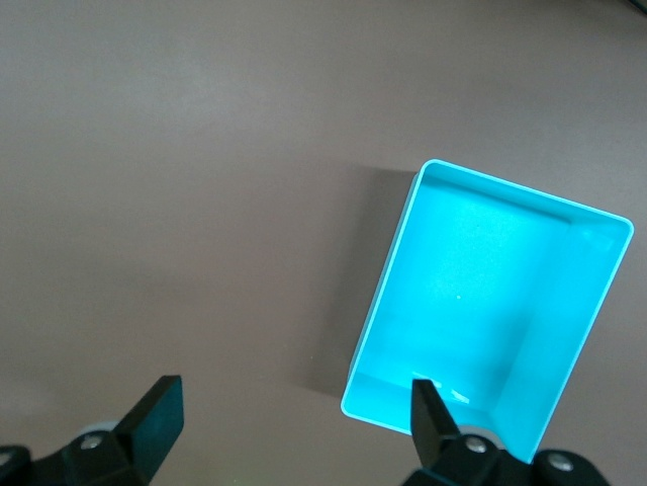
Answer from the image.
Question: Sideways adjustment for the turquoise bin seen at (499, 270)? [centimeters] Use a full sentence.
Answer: The side-to-side move that centers the gripper on the turquoise bin seen at (499, 270) is 25 cm right.

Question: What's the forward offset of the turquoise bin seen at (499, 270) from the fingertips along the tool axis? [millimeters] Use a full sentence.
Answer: The forward offset of the turquoise bin seen at (499, 270) from the gripper's fingertips along the gripper's axis is 367 mm.

